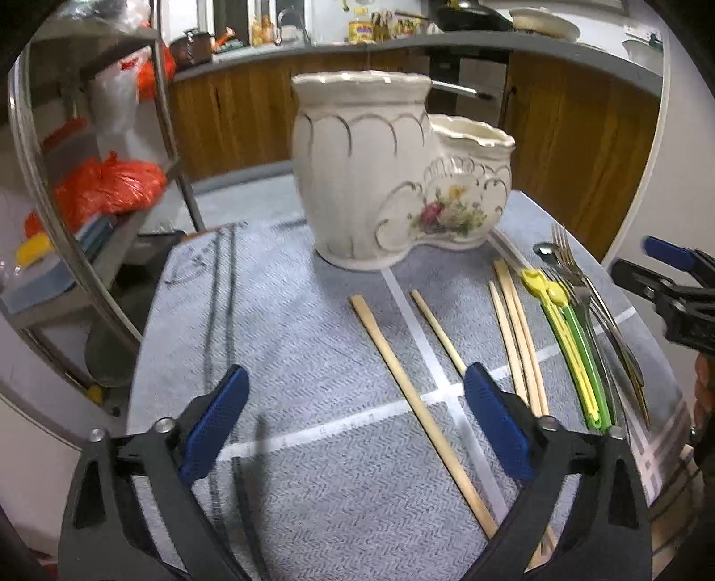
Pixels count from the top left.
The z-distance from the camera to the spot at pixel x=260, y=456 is 0.110m.
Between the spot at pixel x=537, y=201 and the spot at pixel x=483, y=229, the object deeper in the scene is the spot at pixel x=537, y=201.
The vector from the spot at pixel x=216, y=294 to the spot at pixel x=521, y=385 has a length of 0.212m.
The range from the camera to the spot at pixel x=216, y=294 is 0.184m.
